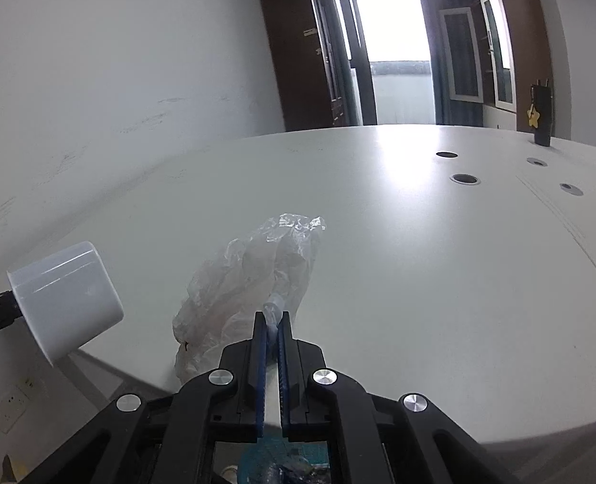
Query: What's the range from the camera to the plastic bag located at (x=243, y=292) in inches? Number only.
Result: 5.3
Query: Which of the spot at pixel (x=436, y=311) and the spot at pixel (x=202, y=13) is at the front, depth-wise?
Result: spot at pixel (x=436, y=311)
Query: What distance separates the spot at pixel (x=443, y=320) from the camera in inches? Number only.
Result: 9.2
